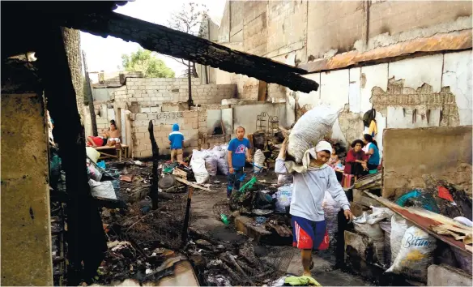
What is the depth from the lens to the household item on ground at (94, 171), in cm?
649.2
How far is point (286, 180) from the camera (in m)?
7.316
